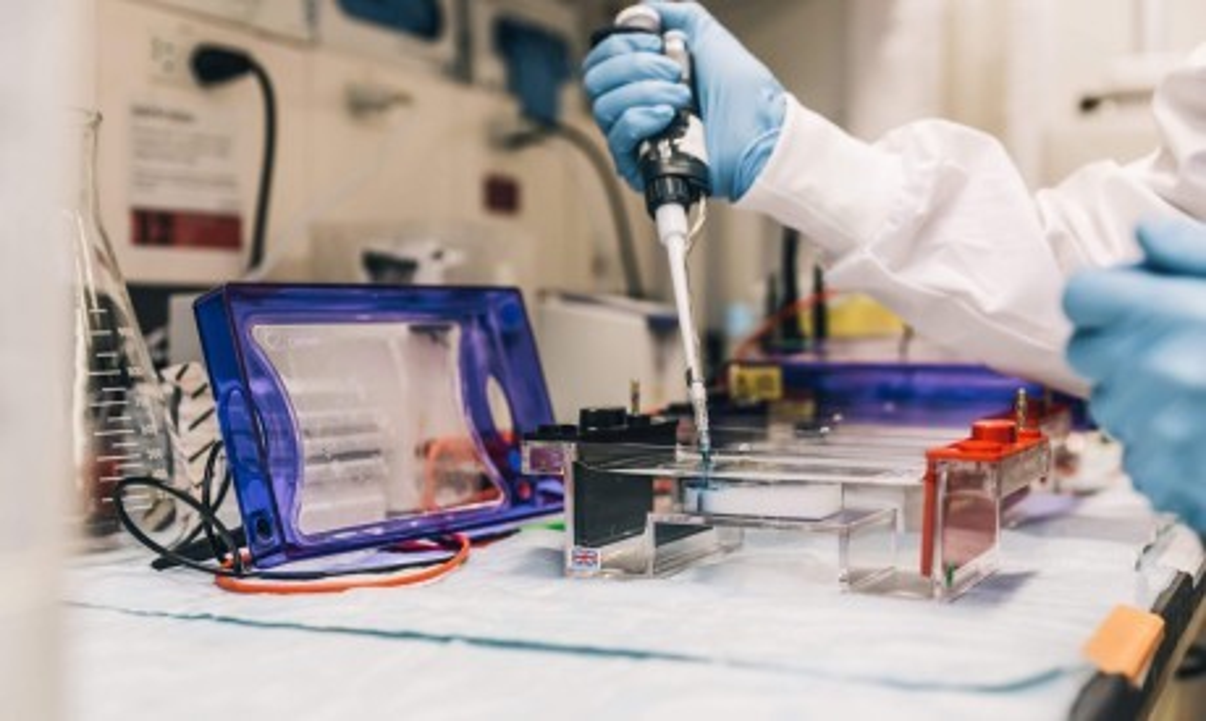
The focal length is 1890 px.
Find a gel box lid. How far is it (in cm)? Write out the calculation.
Pixel: (373, 412)
Edges: (216, 399), (551, 420)
Span in the image = √((551 − 216)² + (420 − 399)²) = 336 px
Real span ≈ 16.4 cm
Depth = focal length × real span / span in the image = 1890 × 16.4 / 336 = 92.2 cm
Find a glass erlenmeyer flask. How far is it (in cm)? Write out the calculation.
Pixel: (111, 378)
Edges: (79, 111), (116, 541)
Span in the image = √((116 − 79)² + (541 − 111)²) = 432 px
Real span ≈ 20.4 cm
Depth = focal length × real span / span in the image = 1890 × 20.4 / 432 = 89.2 cm
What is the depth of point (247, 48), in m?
1.17
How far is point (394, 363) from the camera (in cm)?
95.6
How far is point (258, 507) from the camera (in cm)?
84.1
